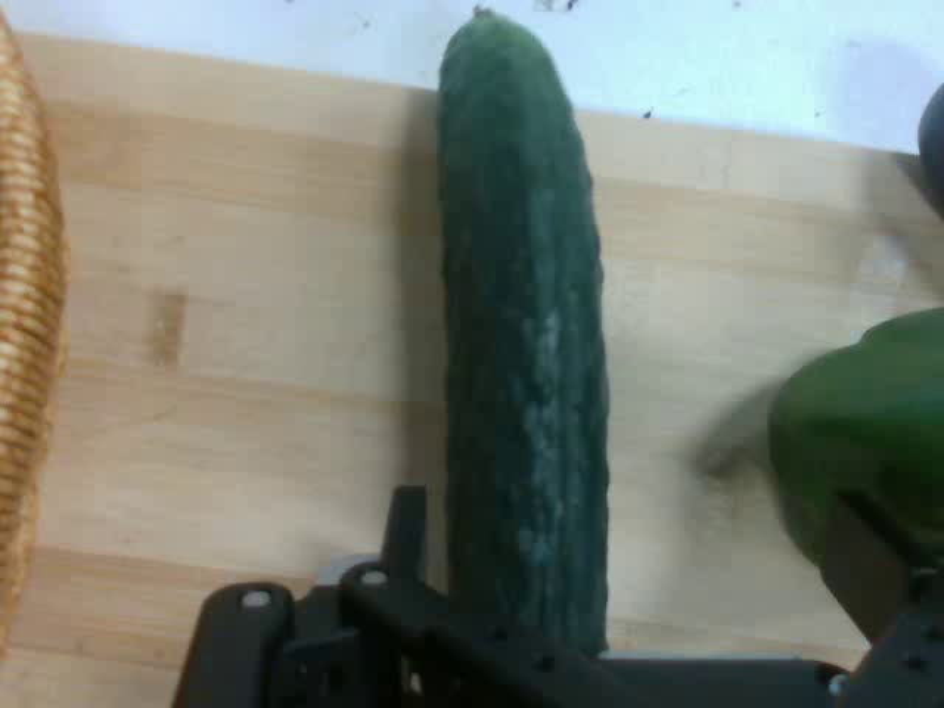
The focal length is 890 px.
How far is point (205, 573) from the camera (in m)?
0.22
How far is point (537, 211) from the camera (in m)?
0.19
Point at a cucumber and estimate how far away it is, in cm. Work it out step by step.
Pixel: (522, 272)
Edges: (447, 334), (600, 330)
Size in pixels = √((600 − 447)² + (334 − 330)²) = 153 px
Physical size ≈ 3.5 cm
Distance from the camera = focal length × physical size ÷ size in pixels = 890 × 3.5 ÷ 153 = 20.4 cm
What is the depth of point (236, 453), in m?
0.23
